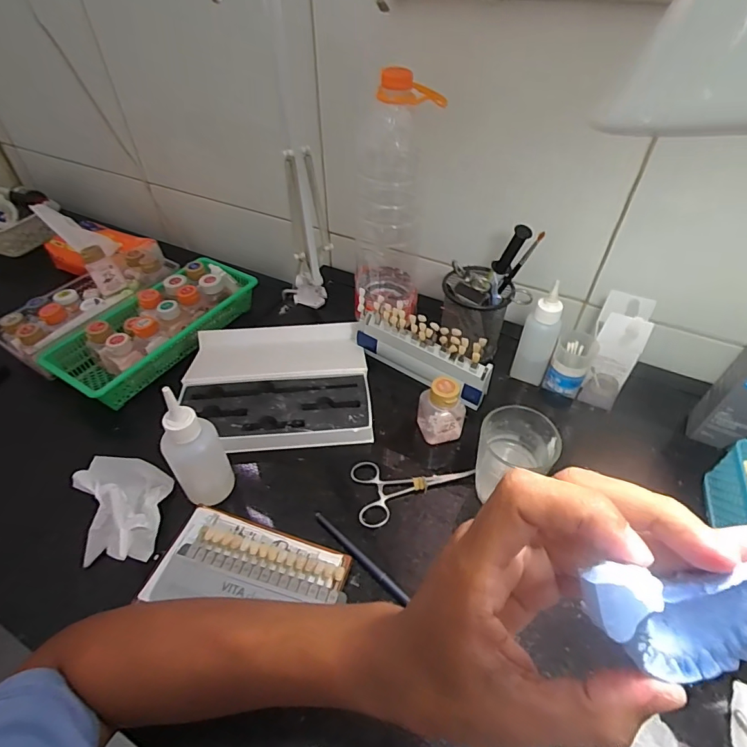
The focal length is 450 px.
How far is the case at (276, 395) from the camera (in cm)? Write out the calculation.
Endpoints: (178, 395), (368, 382)
True size: about 22.5 cm
Apparent size = sqrt((368 - 178)^2 + (395 - 382)^2) = 190 px
Depth = focal length * true size / apparent size = 450 * 22.5 / 190 = 53.3 cm
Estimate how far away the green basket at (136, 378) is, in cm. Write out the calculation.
Endpoints: (71, 387), (244, 272)
True size: about 31.7 cm
Apparent size = sqrt((244 - 71)^2 + (387 - 272)^2) = 208 px
Depth = focal length * true size / apparent size = 450 * 31.7 / 208 = 68.6 cm
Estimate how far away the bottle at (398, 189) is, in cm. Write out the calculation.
Endpoints: (394, 67), (357, 315)
True size: about 31.7 cm
Apparent size = sqrt((394 - 357)^2 + (315 - 67)^2) = 251 px
Depth = focal length * true size / apparent size = 450 * 31.7 / 251 = 56.8 cm
